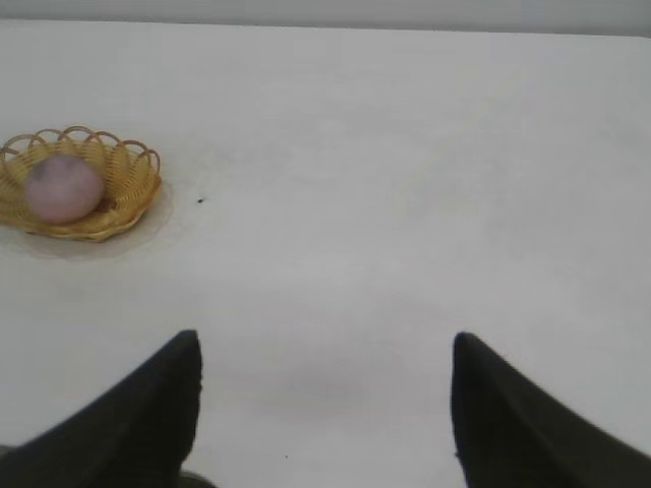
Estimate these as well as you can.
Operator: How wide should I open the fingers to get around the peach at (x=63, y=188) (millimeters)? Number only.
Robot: 56
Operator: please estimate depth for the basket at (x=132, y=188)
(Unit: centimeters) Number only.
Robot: 42.9
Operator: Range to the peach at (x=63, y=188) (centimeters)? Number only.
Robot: 39.5
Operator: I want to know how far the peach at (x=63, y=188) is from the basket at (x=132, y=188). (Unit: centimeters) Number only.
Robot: 5.2
